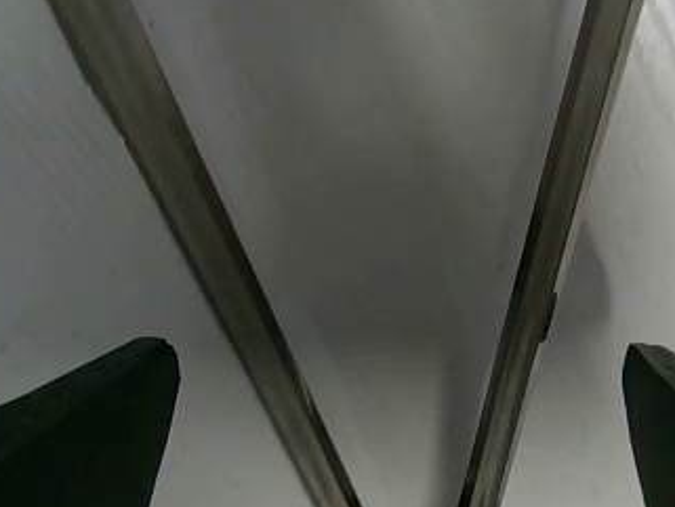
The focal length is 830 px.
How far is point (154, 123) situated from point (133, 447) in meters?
0.054

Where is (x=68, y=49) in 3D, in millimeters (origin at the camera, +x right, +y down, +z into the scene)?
(-43, -33, 140)

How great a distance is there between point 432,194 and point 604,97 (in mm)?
34

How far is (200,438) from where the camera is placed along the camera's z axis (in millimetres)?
183

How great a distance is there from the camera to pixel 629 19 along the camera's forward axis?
0.128 metres

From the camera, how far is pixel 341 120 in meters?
0.142

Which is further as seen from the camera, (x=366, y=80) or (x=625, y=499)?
(x=625, y=499)

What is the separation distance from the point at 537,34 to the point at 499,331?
5.9 cm

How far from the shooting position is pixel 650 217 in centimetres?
14.6

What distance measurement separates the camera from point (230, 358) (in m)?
0.170

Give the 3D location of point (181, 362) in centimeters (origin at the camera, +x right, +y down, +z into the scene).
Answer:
(-3.1, 2.2, 17.2)

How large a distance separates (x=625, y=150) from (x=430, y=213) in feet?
0.119

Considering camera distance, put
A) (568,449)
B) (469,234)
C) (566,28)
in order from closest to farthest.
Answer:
(566,28) → (469,234) → (568,449)

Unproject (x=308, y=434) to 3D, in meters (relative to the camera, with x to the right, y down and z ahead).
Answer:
(-0.006, 0.039, 0.180)

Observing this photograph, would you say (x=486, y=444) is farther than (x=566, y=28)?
Yes

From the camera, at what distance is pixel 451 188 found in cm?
14.7

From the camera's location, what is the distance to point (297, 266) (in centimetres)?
15.8

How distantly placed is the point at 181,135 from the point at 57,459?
60mm

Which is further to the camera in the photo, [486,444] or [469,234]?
[486,444]

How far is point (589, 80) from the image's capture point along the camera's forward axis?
13.4 cm

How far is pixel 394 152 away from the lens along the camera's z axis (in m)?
0.144

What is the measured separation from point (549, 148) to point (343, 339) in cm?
5.6

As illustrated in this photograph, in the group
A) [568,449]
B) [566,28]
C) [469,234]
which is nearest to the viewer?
[566,28]
